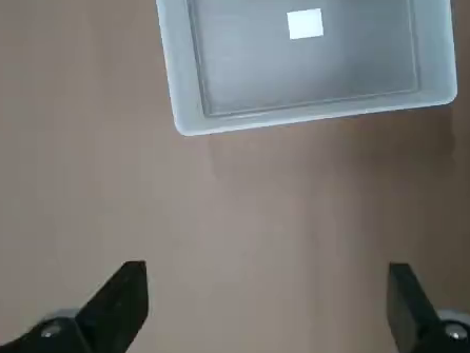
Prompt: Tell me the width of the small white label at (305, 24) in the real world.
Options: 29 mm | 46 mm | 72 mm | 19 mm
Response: 46 mm

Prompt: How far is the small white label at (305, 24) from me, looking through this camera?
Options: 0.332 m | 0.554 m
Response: 0.554 m

